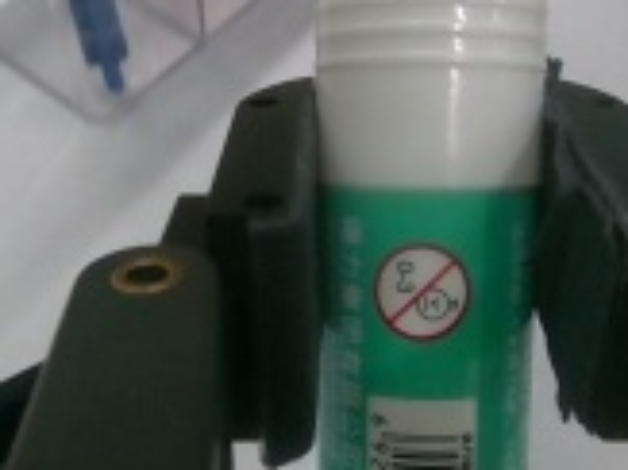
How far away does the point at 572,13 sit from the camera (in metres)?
0.272

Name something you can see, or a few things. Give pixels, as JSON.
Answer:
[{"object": "glue stick", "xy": [429, 348]}]

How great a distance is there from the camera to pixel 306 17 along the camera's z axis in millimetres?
266

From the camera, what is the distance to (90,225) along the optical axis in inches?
8.76

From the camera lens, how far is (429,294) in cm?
8.0

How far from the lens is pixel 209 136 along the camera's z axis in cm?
23.9

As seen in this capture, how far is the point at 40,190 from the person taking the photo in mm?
227

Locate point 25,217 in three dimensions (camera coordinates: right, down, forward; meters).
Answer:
(-0.075, -0.005, 0.223)

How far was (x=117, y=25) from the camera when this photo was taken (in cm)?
22.1

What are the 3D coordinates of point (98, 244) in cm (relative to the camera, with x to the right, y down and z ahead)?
(-5.5, 0.2, 21.9)

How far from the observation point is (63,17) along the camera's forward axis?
0.690ft
